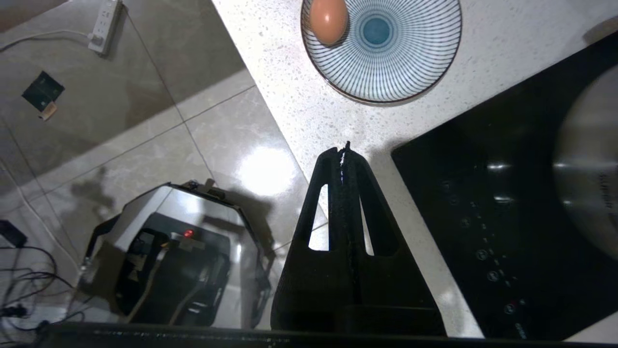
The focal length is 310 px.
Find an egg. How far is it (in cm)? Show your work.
Location: (328, 21)
Edge pixels: (309, 22), (346, 22)
Apparent span = 346 - 309 = 37 px
Actual span ≈ 4.0 cm
Distance from the camera = focal length · actual span / apparent span = 310 · 4.0 / 37 = 33.5 cm
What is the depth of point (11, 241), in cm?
116.2
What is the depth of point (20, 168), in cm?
116.8
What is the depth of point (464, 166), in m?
0.375
